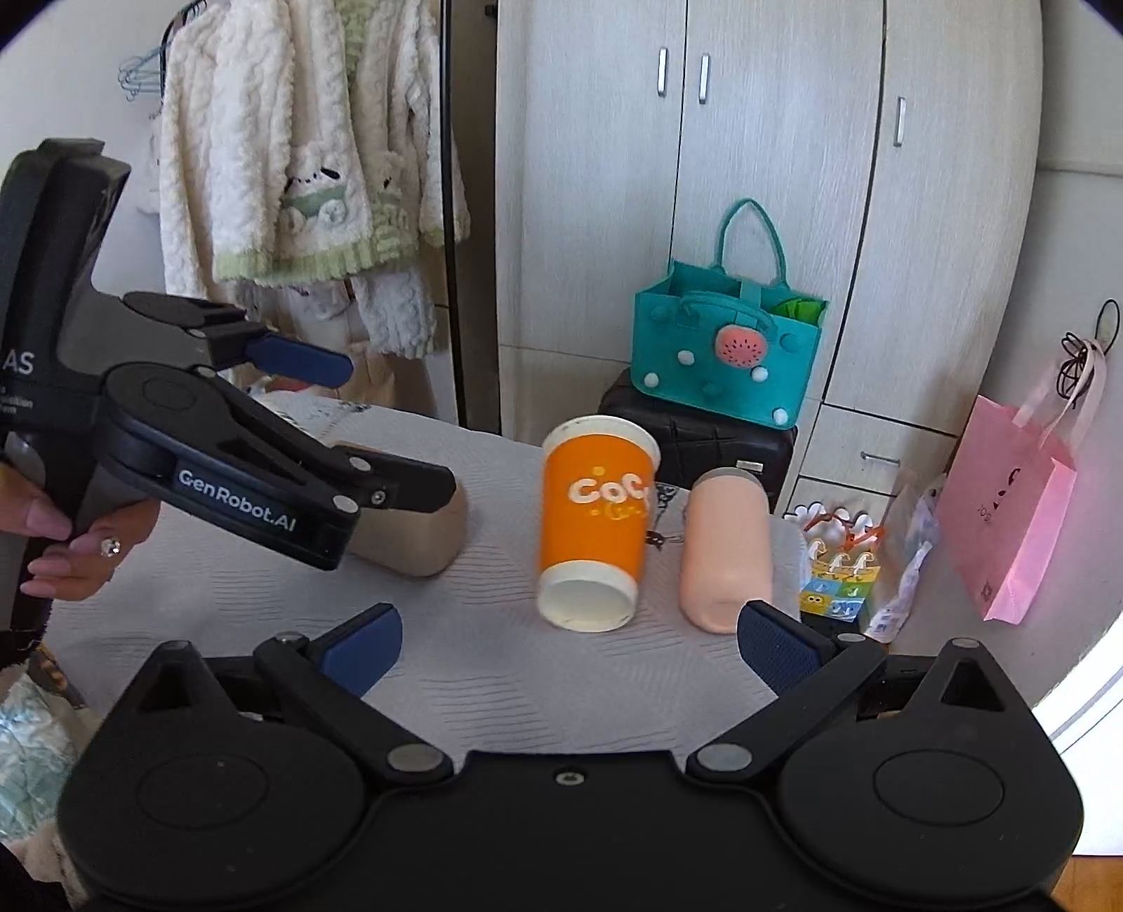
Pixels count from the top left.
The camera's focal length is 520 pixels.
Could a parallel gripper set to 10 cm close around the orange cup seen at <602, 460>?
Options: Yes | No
Yes
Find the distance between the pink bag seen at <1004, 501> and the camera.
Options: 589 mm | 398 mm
589 mm
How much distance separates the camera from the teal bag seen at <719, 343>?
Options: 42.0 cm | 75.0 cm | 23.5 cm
75.0 cm
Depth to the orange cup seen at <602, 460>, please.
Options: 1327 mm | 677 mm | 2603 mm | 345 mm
345 mm
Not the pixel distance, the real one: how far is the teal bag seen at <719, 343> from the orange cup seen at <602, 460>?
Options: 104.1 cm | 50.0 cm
50.0 cm
